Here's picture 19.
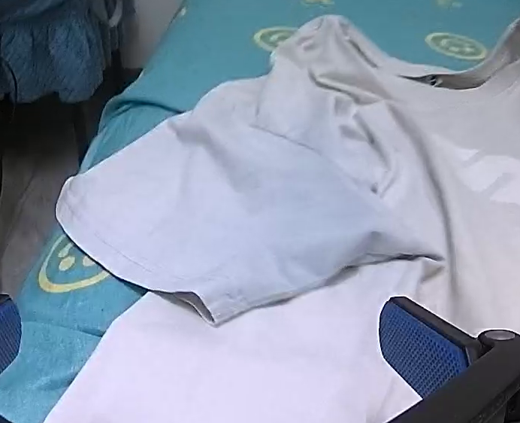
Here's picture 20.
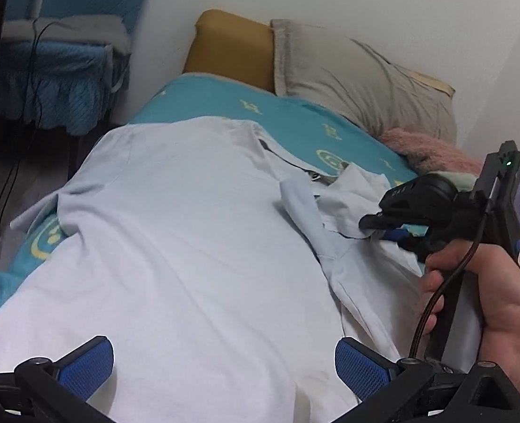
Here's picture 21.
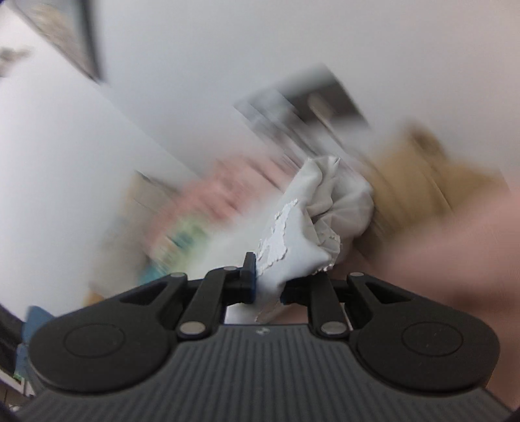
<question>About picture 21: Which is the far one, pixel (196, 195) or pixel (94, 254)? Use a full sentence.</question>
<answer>Of the two, pixel (196, 195) and pixel (94, 254), the farther is pixel (94, 254).</answer>
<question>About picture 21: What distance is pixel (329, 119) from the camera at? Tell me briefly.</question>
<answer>Pixel (329, 119) sits 0.329 metres from the camera.</answer>
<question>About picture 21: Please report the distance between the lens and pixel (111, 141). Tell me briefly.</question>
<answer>Pixel (111, 141) sits 1.100 metres from the camera.</answer>
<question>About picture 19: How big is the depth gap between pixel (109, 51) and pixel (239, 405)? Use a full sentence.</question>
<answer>Subtracting the depth of pixel (239, 405) from that of pixel (109, 51) gives 0.722 metres.</answer>
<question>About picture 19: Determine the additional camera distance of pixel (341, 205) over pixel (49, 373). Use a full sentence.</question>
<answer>Compared with pixel (49, 373), pixel (341, 205) is farther from the lens by 0.067 metres.</answer>
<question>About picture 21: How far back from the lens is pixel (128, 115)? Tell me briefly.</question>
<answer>The distance between the lens and pixel (128, 115) is 1.087 metres.</answer>
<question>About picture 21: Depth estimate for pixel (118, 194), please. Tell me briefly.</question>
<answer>The photo places pixel (118, 194) at a depth of 1.147 metres.</answer>
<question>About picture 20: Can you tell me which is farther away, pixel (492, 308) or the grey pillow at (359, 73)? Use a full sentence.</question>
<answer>Between pixel (492, 308) and the grey pillow at (359, 73), the more distant from the lens is the grey pillow at (359, 73).</answer>
